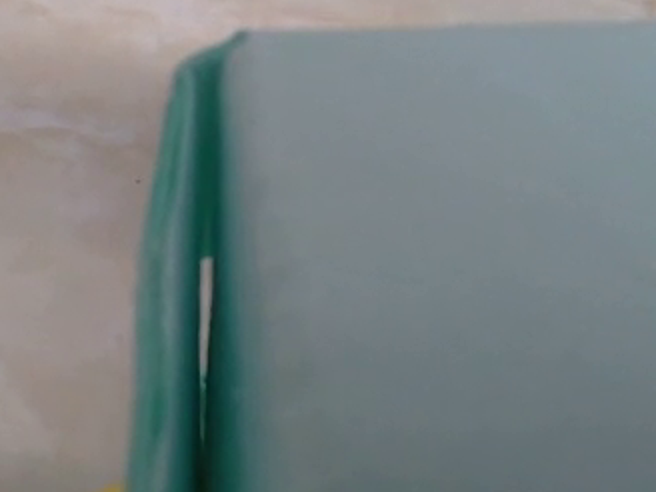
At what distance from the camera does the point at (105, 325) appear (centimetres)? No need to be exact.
16 cm.
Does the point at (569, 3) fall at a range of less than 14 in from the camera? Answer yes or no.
Yes.
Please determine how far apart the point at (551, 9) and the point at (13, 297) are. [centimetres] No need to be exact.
19 cm.
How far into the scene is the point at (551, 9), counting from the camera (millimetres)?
255 mm.
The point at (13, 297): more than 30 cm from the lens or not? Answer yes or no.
No.
